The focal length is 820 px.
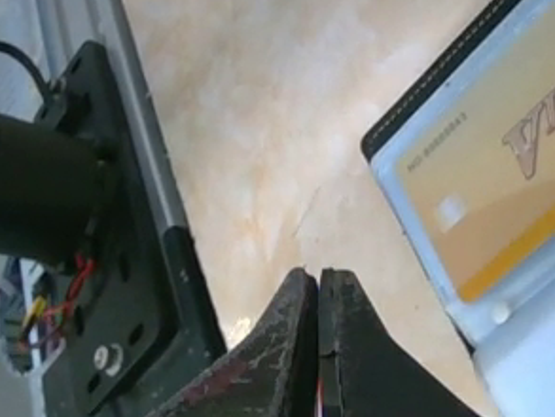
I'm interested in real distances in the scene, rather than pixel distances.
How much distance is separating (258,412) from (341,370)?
0.015 meters

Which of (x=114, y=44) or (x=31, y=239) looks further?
(x=114, y=44)

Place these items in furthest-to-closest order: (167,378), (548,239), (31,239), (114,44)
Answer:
1. (114,44)
2. (31,239)
3. (167,378)
4. (548,239)

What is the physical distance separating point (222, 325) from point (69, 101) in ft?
0.610

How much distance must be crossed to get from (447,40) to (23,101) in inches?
13.38

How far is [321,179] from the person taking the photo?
29.4 centimetres

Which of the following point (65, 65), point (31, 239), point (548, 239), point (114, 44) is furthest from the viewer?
point (65, 65)

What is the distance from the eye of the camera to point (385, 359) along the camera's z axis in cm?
10.0

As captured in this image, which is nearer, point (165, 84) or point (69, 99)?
point (165, 84)

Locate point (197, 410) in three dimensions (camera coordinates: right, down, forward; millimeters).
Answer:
(-8, 21, 86)

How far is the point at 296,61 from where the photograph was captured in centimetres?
32.1

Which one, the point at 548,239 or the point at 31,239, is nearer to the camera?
the point at 548,239

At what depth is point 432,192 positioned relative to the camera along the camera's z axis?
0.239 meters

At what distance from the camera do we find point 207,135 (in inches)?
14.21

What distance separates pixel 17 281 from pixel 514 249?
1.066 feet

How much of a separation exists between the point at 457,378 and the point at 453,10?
117 mm

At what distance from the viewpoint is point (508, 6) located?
0.236 meters

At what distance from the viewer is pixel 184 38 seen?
395 millimetres

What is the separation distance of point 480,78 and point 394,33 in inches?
2.12

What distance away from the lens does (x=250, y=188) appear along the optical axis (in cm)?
32.6

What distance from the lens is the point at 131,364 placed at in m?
0.344

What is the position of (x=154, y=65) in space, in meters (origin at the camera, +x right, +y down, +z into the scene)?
(-0.061, -0.072, 0.414)

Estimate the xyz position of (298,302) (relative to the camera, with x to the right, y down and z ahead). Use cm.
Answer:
(0.3, 1.4, 12.3)
